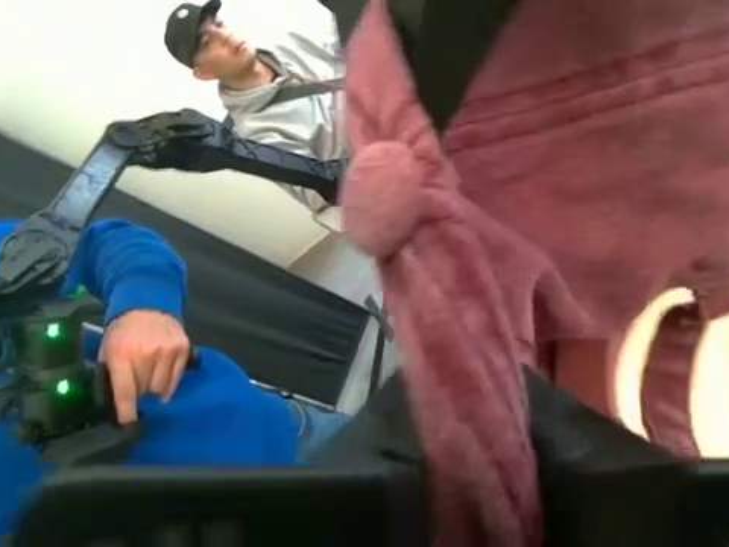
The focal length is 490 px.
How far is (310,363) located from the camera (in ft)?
8.495

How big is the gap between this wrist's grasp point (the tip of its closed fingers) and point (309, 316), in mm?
2559

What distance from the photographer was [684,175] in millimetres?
106

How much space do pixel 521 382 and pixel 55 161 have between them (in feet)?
8.480

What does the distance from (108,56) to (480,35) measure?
2.661 meters

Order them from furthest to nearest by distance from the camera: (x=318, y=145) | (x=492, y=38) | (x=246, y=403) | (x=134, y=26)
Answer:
(x=134, y=26)
(x=318, y=145)
(x=246, y=403)
(x=492, y=38)

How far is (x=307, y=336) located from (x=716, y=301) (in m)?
2.533

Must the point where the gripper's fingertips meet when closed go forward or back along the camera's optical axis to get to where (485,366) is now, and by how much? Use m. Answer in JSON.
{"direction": "back", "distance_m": 0.039}

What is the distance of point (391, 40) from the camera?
0.091 metres

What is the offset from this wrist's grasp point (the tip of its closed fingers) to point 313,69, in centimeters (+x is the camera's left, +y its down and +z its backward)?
(18.5, -69.5, -154.2)

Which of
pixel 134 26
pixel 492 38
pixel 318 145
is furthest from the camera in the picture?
pixel 134 26

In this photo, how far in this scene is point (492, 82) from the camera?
0.338 ft

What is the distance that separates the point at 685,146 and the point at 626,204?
0.018 meters

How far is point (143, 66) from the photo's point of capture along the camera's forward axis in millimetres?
2350

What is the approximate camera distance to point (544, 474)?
0.061m

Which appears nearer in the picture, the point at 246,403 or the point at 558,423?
the point at 558,423

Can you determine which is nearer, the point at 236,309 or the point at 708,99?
the point at 708,99

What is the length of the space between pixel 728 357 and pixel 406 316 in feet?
1.296

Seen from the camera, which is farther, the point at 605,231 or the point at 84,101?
the point at 84,101

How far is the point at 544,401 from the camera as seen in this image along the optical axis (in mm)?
72

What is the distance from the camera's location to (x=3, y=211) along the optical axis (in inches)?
81.26

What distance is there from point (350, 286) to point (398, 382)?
3.155 metres

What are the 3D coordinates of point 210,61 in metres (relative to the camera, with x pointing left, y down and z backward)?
(0.458, -0.636, -1.524)

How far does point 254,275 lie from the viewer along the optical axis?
2.462 meters

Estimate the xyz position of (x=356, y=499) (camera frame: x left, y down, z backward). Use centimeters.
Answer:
(0.0, 1.6, -3.4)

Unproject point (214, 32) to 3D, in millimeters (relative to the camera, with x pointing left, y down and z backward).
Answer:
(433, -705, -1482)

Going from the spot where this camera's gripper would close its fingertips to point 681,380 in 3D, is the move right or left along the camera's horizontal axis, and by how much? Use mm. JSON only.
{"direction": "right", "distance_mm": 68}
